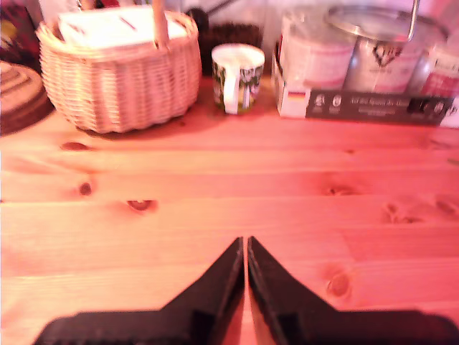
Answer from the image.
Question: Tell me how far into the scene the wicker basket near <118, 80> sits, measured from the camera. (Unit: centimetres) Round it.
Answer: 41

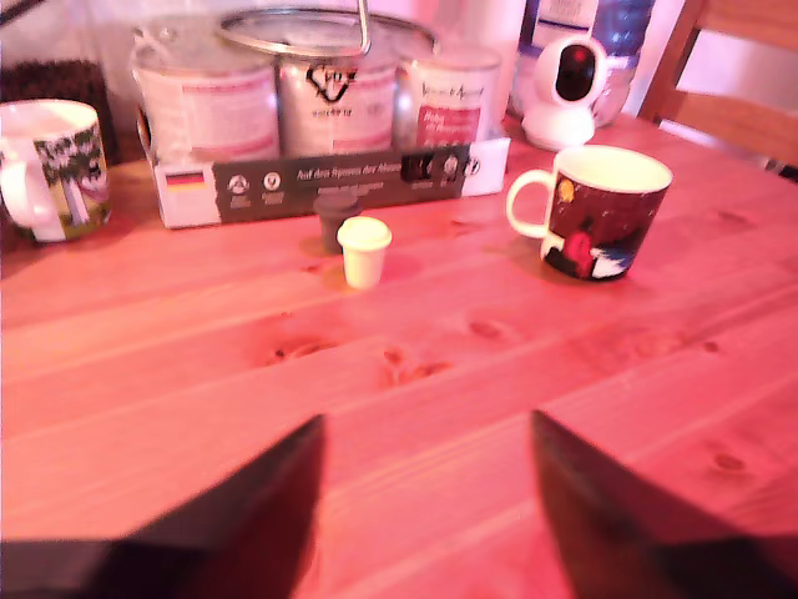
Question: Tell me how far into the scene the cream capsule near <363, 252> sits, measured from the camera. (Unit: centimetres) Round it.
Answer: 38

